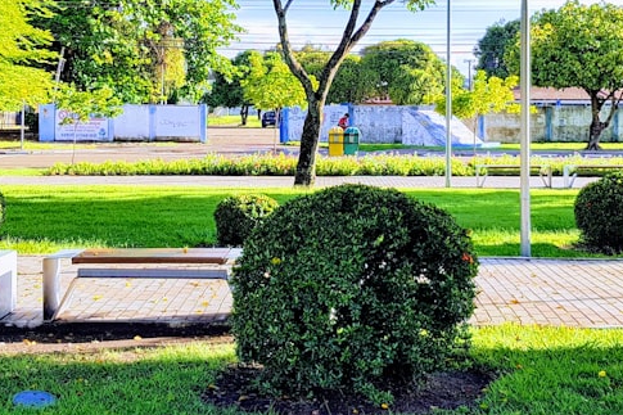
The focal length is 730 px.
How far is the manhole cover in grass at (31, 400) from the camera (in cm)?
412.5
